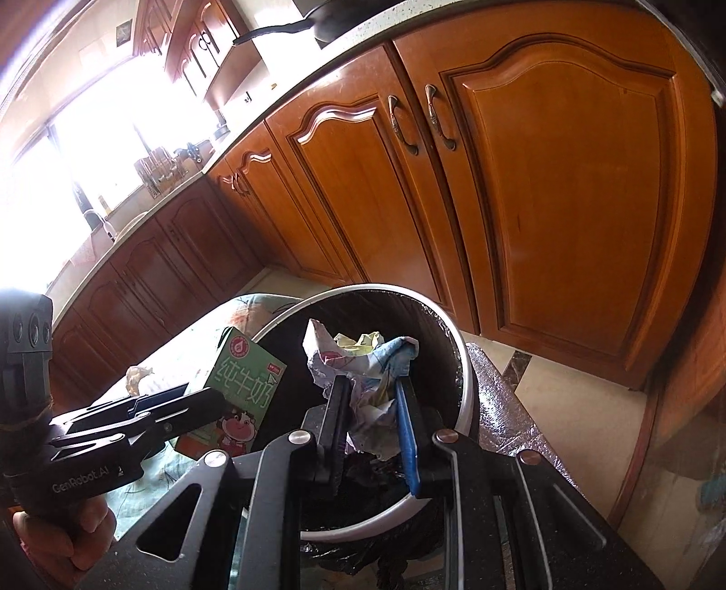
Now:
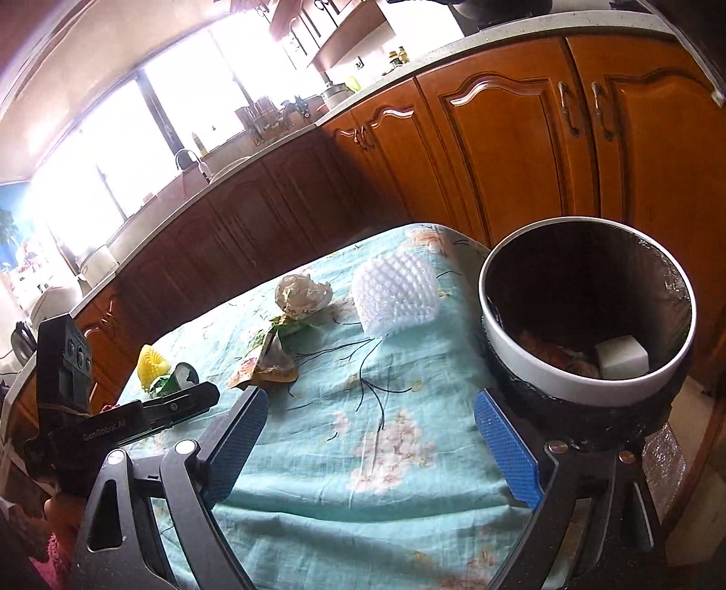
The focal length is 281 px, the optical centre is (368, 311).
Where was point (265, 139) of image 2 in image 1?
[161, 191]
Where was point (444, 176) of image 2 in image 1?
[310, 216]
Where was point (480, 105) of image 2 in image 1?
[322, 140]
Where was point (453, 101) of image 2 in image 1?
[299, 139]
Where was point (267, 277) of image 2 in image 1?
[176, 334]
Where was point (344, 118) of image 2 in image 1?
[222, 165]
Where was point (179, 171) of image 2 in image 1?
[89, 232]
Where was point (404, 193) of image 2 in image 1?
[283, 235]
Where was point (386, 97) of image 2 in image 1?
[247, 143]
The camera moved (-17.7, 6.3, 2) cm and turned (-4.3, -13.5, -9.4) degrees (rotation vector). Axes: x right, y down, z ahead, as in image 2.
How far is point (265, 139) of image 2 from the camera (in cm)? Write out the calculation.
Same point in image 1: (161, 191)
Lens distortion: too large to triangulate
Depth by eye ≈ 147.3 cm
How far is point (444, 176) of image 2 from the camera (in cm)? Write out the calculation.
Same point in image 1: (310, 216)
Lens distortion: too large to triangulate
Depth by eye ≈ 79.6 cm
